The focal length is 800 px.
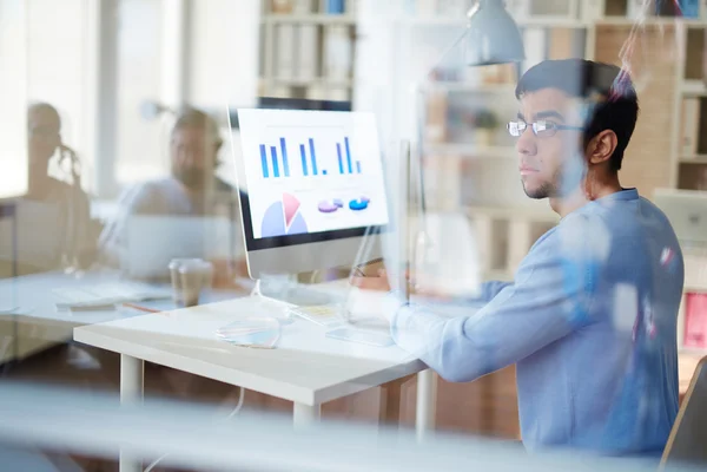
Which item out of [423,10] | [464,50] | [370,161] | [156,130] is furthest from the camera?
[156,130]

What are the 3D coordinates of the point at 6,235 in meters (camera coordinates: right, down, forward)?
(-1.01, 0.00, 2.34)

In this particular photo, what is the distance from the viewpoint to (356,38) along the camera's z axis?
3.29 meters

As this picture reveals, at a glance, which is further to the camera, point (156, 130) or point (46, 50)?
point (156, 130)

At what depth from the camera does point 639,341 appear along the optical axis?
1.34 m

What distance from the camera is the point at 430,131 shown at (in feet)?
10.2

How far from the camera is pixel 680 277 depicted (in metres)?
1.39

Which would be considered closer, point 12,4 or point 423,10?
point 12,4

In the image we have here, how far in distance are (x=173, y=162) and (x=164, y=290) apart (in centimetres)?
111

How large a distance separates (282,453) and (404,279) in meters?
0.56

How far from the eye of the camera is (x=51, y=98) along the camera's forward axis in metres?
2.64

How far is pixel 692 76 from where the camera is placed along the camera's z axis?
2.12 m

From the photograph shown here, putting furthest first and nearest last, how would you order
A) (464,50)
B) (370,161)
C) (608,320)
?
(464,50)
(370,161)
(608,320)

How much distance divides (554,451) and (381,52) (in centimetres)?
211

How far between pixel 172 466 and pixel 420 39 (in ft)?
5.95

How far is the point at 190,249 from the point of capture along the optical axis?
265 cm

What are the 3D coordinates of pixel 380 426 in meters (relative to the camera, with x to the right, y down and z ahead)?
(0.05, 0.35, 1.46)

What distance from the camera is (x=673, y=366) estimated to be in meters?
1.35

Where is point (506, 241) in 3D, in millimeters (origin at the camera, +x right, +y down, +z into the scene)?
(553, 19, 2906)

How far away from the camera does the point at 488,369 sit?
1259mm

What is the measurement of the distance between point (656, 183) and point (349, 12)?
6.30 ft

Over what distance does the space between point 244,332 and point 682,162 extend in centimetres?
126

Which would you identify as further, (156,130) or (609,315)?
(156,130)
